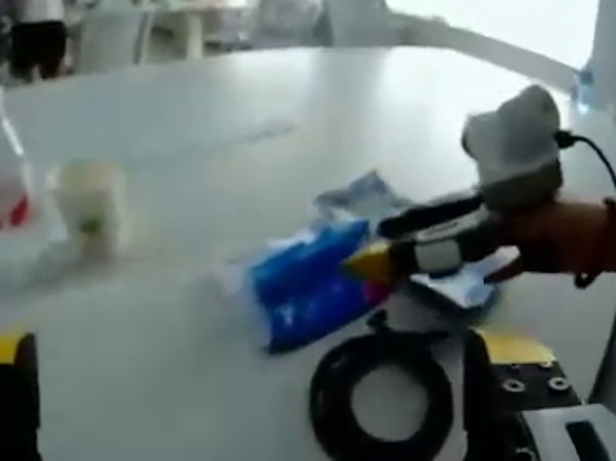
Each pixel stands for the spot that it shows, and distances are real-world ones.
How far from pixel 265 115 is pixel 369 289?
43.6 cm

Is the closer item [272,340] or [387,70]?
[272,340]

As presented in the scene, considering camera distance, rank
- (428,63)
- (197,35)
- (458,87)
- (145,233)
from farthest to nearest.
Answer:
(197,35) > (428,63) > (458,87) > (145,233)

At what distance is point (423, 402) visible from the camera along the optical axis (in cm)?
23.9

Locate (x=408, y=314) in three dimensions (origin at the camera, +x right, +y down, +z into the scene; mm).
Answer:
(88, 73, 308)

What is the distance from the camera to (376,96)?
2.706 ft

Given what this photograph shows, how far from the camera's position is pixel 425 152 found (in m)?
0.590

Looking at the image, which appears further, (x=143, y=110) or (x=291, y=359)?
(x=143, y=110)

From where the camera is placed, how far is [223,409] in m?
0.219

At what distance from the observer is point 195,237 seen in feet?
1.161

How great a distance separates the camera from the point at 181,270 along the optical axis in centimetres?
31.4

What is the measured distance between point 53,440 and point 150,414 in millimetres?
71

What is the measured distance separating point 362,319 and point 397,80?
880 mm

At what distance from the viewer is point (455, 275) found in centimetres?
34.3

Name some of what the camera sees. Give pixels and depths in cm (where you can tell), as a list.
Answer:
- black ring [381,407]
- blue packet [303,282]: 29.3 cm
- red label [14,213]: 22.3 cm
- paper cup [91,204]: 26.5 cm

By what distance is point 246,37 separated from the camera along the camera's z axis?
2.351 metres

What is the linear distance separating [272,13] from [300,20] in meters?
0.227

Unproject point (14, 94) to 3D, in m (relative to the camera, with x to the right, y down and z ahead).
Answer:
(-0.719, -0.319, 0.655)
